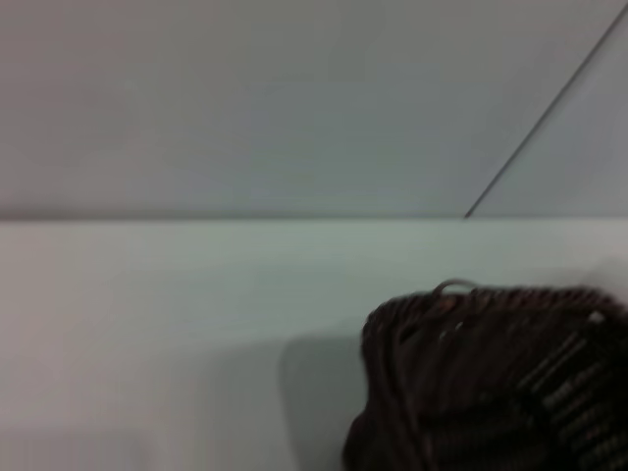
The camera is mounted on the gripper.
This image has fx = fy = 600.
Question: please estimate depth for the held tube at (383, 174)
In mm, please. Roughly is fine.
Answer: The camera can't see the held tube from here.

